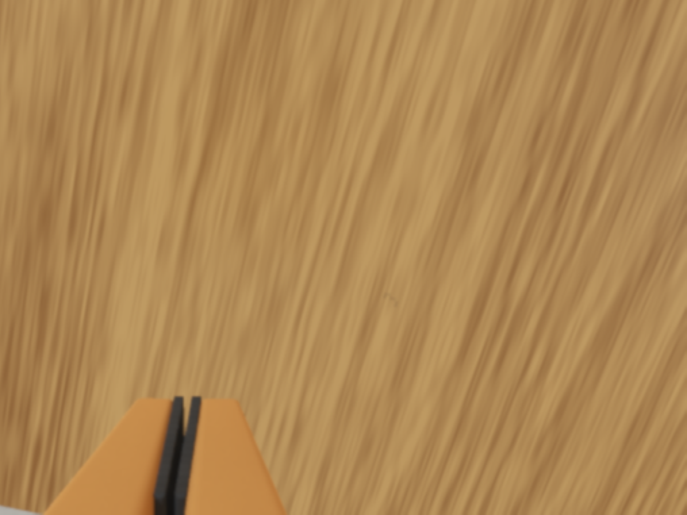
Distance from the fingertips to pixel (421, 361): sixty-two millimetres.
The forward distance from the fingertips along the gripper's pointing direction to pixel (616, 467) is forty-two millimetres.
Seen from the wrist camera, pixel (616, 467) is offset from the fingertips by eighty-six millimetres right.
